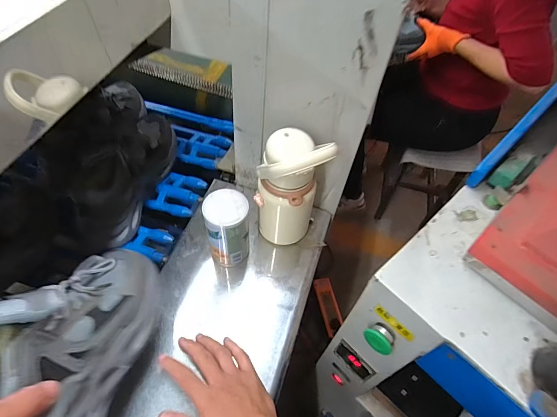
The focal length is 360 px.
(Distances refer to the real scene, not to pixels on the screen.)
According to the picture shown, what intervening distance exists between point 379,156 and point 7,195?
5.211ft

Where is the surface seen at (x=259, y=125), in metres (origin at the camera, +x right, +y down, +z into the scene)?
(-0.030, -0.130, 0.559)

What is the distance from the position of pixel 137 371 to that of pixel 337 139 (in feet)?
1.420

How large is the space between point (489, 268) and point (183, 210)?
517mm

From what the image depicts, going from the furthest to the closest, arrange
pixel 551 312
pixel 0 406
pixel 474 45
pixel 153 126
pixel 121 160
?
1. pixel 474 45
2. pixel 153 126
3. pixel 121 160
4. pixel 551 312
5. pixel 0 406

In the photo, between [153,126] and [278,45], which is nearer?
[278,45]

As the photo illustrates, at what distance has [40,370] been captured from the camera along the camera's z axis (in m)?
0.317

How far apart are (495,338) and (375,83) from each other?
1.058 ft

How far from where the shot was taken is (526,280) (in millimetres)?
387

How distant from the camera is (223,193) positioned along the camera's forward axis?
0.525 meters

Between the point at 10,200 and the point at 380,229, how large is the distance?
131.3cm

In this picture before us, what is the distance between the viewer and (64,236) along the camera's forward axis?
2.141ft

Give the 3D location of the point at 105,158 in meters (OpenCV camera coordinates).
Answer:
(-0.276, -0.080, 0.571)

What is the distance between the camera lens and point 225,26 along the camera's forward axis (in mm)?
450

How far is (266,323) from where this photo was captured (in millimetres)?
1008

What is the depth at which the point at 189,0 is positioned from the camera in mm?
438

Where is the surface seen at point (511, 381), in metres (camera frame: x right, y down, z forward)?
(0.234, 0.174, 0.360)

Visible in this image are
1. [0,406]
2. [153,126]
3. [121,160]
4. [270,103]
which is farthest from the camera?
[153,126]

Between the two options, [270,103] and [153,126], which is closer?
[270,103]

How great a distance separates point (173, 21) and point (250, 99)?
0.459 ft

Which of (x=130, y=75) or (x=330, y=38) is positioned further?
(x=130, y=75)

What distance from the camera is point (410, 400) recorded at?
635 millimetres

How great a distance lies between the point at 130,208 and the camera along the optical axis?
0.621m
